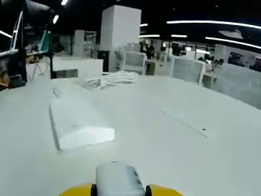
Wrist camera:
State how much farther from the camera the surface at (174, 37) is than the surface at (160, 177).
464.9 centimeters
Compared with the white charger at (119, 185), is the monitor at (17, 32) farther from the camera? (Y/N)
Y
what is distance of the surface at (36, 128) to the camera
27.0 centimeters
